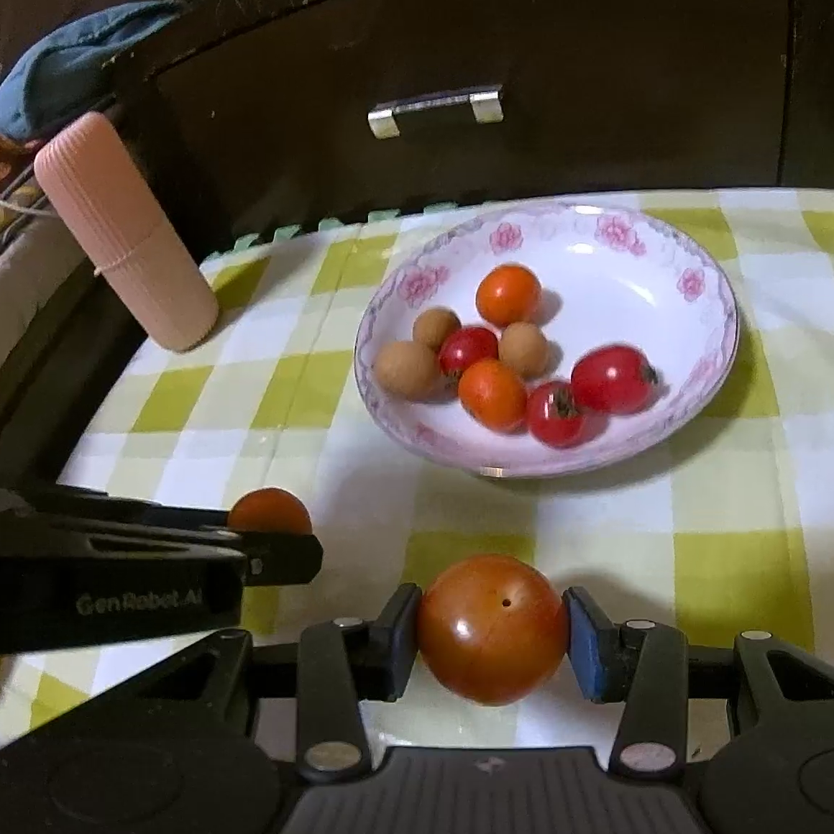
Q: Compared with the left side of the image, does the right side show less or more of the flowered white bowl near (700,261)?
1: more
2: less
A: 1
Q: Does `assert z(the larger red-orange tomato near (494,629)) <= z(the ribbed pink cylinder near (124,234))` pass, with z the distance along the camera's optical axis?
1: yes
2: no
A: 1
Q: If we want the ribbed pink cylinder near (124,234) and the metal handle less likely to touch, which way should the ribbed pink cylinder near (124,234) be nudged sideways in the picture, right or left?
1: left
2: right
A: 1
Q: Moving the center of a region of interest from the metal handle over to the ribbed pink cylinder near (124,234), is the horizontal move to the left or right?
1: right
2: left
A: 2
